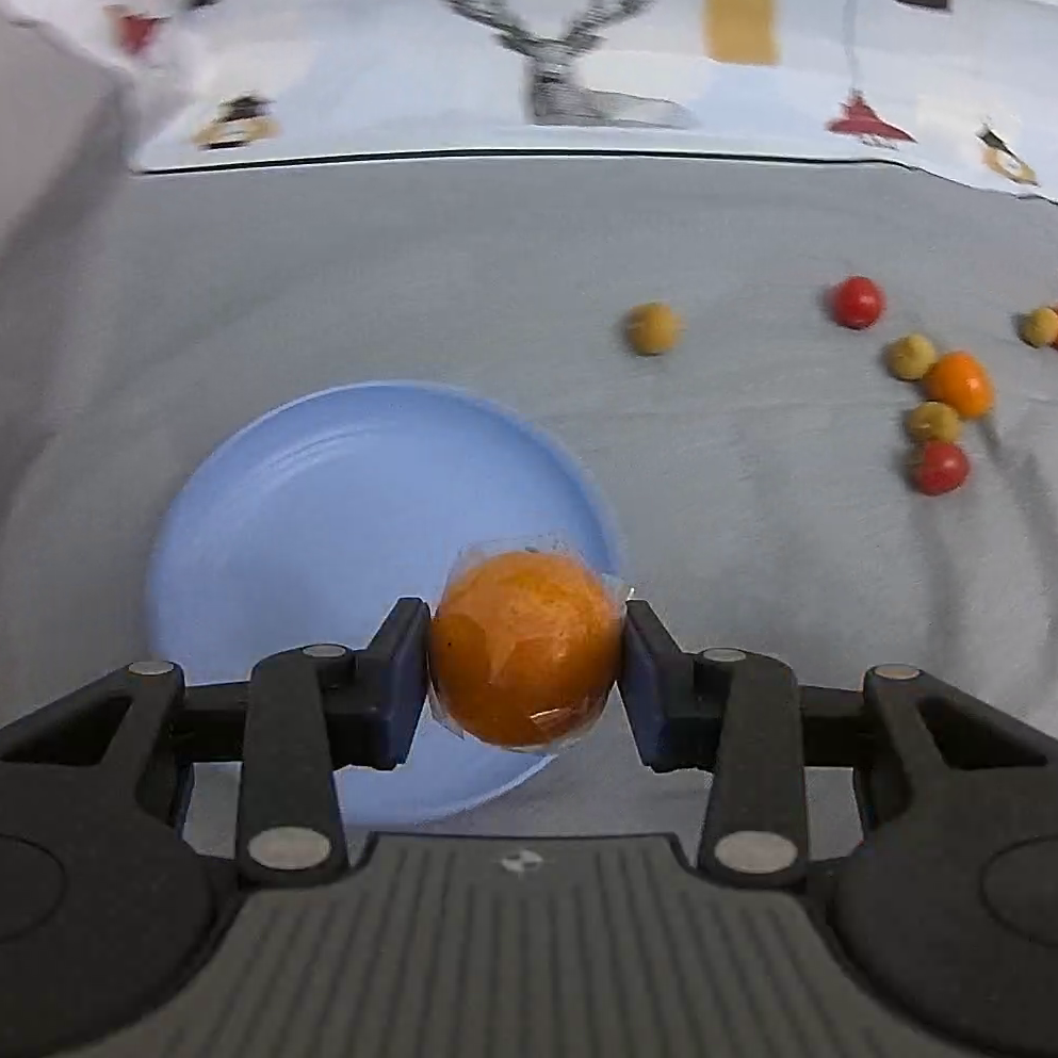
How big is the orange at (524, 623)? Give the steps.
Real span: about 3.4 cm
Edge pixels: (524, 551), (524, 746)
Span in pixels = 746 - 551 = 195 px
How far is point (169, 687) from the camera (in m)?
0.088
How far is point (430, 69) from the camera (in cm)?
55.0
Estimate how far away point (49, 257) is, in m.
0.356
